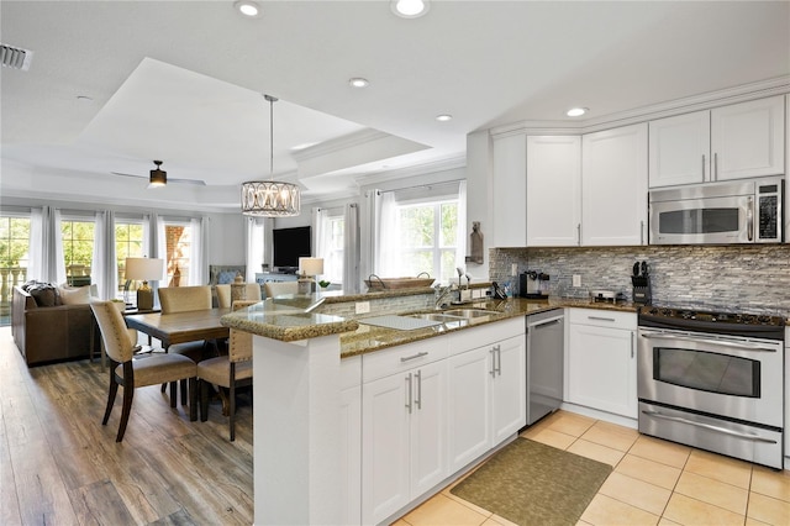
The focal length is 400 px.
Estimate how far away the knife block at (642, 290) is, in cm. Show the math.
Edges: (640, 275), (642, 304)
Real size: about 24.3 cm
Size in the image = sqrt((642 - 640)^2 + (304 - 275)^2) = 29 px
Distance from the camera = focal length * real size / size in the image = 400 * 24.3 / 29 = 335.2 cm
